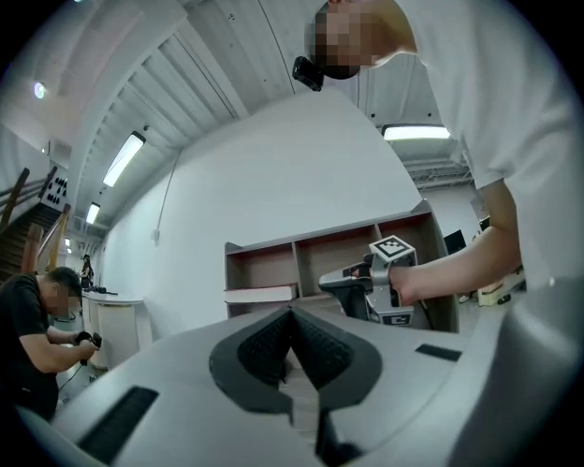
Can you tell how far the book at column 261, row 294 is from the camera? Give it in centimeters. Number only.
46.4
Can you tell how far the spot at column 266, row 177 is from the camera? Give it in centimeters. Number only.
84.7
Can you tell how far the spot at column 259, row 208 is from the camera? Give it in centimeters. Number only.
79.0
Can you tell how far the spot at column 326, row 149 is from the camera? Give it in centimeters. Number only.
79.3
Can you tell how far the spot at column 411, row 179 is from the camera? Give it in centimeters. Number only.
60.2
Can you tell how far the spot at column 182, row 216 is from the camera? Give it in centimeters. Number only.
98.9
